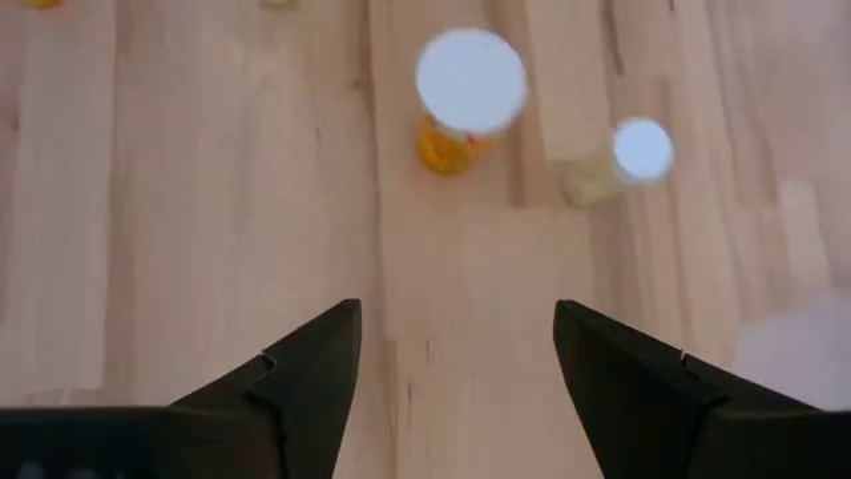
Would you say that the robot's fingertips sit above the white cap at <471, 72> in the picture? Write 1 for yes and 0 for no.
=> 0
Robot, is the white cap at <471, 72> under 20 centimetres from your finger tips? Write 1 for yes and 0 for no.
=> 1
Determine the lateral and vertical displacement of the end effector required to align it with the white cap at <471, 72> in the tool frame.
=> 0.8 centimetres right and 5.9 centimetres up
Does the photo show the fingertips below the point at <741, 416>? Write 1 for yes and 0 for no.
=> 0
